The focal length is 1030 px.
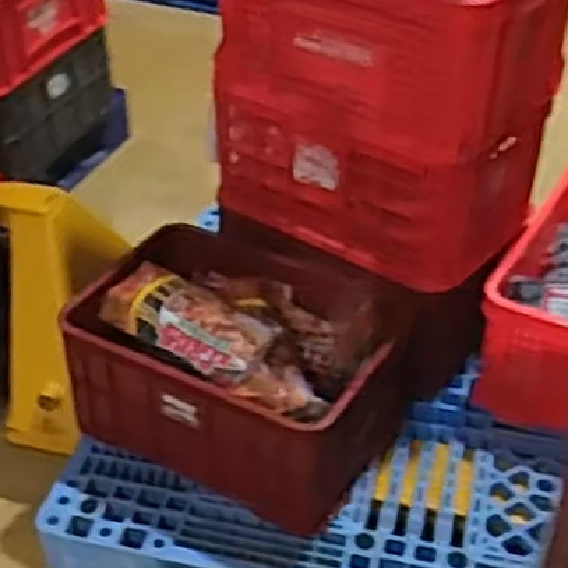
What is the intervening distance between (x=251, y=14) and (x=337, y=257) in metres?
0.42

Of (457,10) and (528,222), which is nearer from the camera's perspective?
(457,10)

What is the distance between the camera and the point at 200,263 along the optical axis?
175.0 cm

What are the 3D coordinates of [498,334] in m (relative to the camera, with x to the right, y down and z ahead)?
(0.348, 0.083, 1.716)

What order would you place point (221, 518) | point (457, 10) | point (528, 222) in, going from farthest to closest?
1. point (528, 222)
2. point (221, 518)
3. point (457, 10)

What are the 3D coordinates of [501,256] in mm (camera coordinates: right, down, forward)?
(361, -46, 1761)

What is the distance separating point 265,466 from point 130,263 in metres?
0.41

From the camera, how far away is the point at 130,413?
1.66 meters

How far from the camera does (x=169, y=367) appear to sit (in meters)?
1.60

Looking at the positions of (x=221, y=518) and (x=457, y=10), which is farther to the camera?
(x=221, y=518)

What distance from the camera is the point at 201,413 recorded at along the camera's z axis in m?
1.59

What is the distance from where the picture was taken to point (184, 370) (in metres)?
1.58

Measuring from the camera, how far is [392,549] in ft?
5.21

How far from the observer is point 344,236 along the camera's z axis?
171.0cm

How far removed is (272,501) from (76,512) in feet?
1.04

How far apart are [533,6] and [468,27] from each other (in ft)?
0.39

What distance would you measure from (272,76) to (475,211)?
394mm

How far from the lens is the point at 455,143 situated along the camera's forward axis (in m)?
1.53

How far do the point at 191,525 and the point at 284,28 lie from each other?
796 mm

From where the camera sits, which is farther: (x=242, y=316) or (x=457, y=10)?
(x=242, y=316)

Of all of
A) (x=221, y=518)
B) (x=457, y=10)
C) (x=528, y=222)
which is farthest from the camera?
(x=528, y=222)

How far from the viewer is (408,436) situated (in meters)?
1.75

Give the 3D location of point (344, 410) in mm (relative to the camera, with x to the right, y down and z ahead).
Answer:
(87, 187, 1520)
